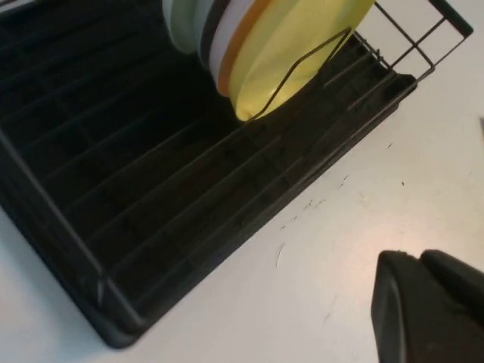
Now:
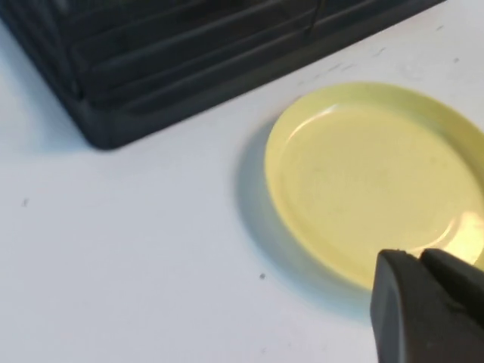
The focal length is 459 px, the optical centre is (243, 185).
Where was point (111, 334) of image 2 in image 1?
out of view
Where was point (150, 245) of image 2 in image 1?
out of view
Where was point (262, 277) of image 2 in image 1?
out of view
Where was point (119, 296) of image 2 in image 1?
out of view
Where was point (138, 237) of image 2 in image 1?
out of view
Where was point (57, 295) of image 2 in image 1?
out of view
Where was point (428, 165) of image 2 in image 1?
hidden
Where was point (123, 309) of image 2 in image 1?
out of view
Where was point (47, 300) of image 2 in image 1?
out of view
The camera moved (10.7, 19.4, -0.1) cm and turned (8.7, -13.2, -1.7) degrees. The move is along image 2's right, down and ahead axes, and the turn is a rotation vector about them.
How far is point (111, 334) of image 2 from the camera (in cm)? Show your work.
Match in image 1: out of view, so can't triangulate
Depth by eye ≈ 27.6 cm
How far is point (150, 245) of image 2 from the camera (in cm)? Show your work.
Match in image 1: out of view, so can't triangulate
Depth by eye ≈ 31.1 cm
